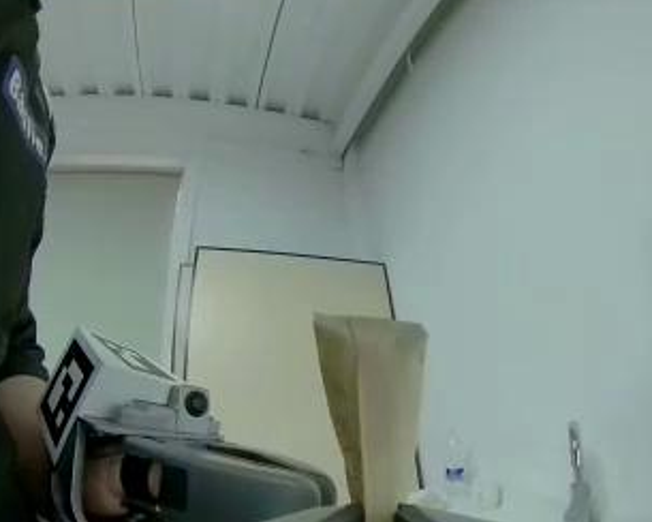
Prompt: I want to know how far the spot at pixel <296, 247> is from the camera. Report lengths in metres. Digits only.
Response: 1.74

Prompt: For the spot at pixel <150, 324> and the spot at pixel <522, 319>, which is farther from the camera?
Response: spot at pixel <150, 324>

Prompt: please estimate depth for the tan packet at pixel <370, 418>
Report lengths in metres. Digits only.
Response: 0.10

